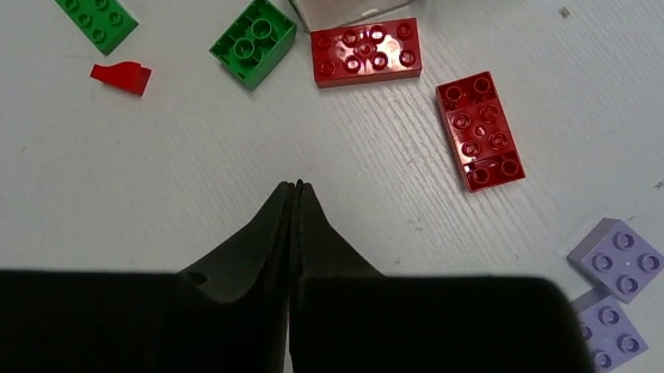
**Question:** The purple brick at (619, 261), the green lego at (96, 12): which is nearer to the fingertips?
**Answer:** the purple brick

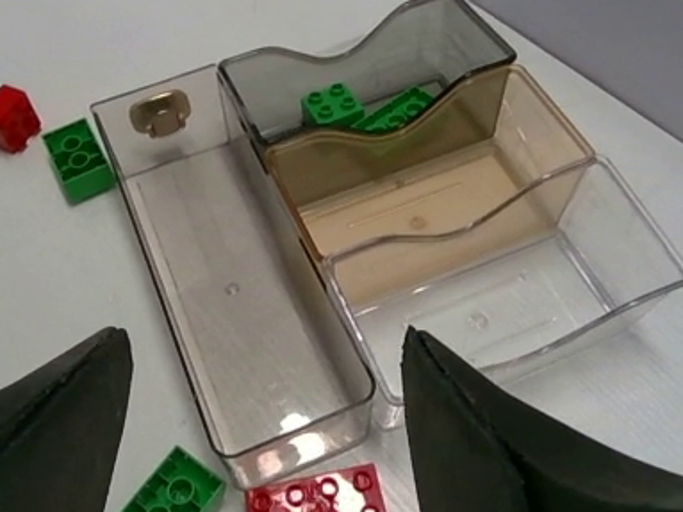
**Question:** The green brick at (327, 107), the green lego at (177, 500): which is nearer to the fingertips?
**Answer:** the green lego

